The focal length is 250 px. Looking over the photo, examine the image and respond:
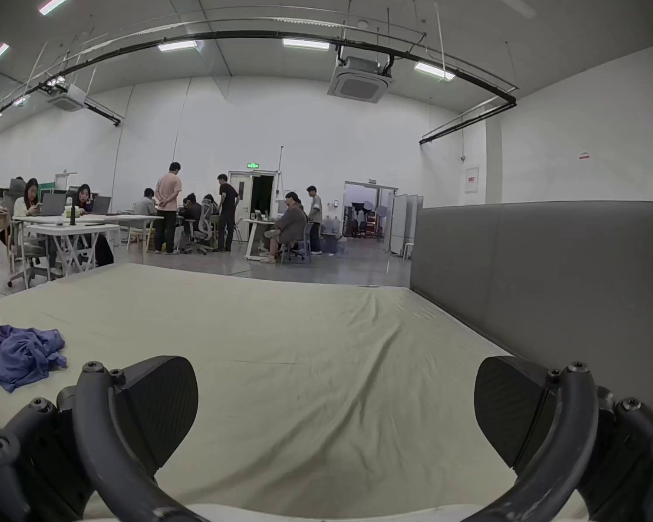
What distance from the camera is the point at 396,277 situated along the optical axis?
14.579ft

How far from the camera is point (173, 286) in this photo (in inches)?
43.34

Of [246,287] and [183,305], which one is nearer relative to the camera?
[183,305]

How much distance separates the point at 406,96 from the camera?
22.170ft

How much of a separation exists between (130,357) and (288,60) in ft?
24.951

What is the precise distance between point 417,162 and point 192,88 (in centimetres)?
789.6

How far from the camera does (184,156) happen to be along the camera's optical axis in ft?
20.775

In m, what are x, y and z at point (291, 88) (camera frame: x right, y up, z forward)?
(-1.141, 5.308, 6.368)

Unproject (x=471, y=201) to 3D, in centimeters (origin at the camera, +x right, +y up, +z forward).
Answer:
(482.3, 188.3, 710.4)

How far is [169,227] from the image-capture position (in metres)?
4.046

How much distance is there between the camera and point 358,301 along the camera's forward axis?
3.962 feet

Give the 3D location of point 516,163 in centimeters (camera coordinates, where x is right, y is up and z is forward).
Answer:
(581.6, 284.1, 563.2)

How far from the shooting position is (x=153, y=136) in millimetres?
5993

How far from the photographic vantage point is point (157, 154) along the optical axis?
6156 mm

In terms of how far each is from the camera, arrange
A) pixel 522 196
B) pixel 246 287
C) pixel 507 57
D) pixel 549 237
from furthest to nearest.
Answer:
pixel 522 196 > pixel 507 57 > pixel 246 287 > pixel 549 237

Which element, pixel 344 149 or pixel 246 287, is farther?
pixel 344 149

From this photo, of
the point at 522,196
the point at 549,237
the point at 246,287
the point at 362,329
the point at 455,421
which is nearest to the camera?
the point at 455,421

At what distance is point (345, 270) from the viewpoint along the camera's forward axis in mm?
4601

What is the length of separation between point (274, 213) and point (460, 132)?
7214 mm

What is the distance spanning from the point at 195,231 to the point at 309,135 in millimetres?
4513

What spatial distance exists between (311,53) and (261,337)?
7078 mm

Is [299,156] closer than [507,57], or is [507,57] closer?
[507,57]

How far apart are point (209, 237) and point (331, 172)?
164.00 inches
